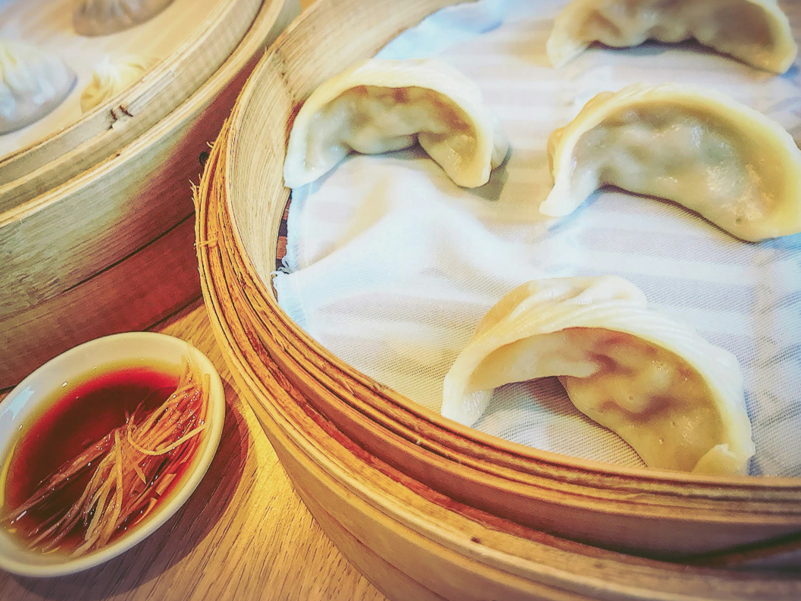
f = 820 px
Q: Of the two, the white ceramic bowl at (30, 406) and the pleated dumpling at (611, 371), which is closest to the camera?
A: pleated dumpling
